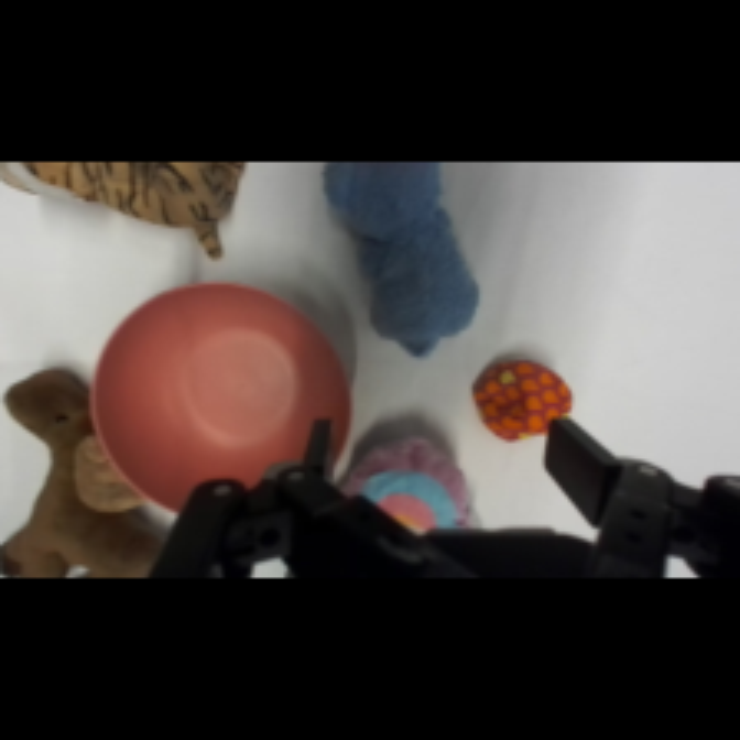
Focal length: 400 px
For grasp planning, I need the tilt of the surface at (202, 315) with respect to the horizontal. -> 51 degrees
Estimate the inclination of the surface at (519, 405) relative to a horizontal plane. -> 49 degrees
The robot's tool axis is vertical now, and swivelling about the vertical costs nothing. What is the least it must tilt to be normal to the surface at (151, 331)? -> 57 degrees
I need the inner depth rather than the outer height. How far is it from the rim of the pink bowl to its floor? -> 50 mm
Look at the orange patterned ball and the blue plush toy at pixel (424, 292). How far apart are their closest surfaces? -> 49 mm
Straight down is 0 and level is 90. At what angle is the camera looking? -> 15 degrees
